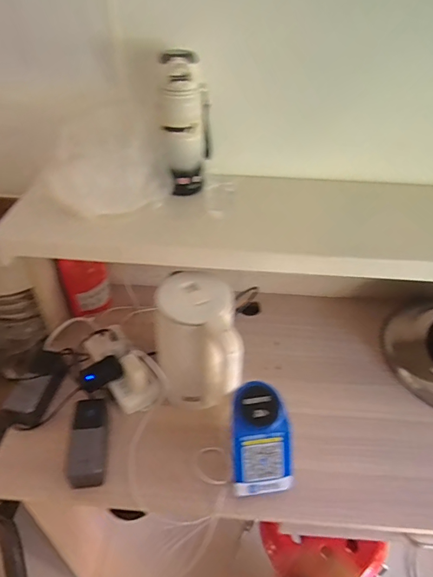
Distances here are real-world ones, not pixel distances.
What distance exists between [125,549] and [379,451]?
0.893 meters

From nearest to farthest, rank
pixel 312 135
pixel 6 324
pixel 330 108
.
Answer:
pixel 6 324, pixel 330 108, pixel 312 135

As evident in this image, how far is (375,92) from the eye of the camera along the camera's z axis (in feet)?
2.811

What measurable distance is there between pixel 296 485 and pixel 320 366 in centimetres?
26.0

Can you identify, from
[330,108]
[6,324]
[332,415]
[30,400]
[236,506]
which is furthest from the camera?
[330,108]

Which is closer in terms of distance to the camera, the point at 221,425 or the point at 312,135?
the point at 221,425

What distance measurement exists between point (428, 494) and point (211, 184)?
0.626m

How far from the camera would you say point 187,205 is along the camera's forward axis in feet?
2.267

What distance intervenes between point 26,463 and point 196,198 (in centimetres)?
51.9

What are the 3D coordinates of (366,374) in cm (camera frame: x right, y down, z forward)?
(30.8, 17.7, 83.1)

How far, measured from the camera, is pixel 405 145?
99.0 centimetres

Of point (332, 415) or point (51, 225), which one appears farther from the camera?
point (332, 415)

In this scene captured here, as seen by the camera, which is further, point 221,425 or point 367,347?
point 367,347

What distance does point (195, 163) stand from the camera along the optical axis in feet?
2.348

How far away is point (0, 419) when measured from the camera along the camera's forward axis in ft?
2.496

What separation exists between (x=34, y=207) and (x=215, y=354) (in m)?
0.381

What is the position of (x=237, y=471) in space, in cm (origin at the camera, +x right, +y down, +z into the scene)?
(3.3, 28.1, 61.9)

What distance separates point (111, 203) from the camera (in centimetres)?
67.1

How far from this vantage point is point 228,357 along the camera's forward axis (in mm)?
595

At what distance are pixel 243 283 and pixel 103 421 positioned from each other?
471mm

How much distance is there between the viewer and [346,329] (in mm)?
898

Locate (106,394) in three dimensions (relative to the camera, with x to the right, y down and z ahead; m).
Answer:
(-0.198, 0.191, 0.724)

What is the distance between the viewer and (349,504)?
25.24 inches
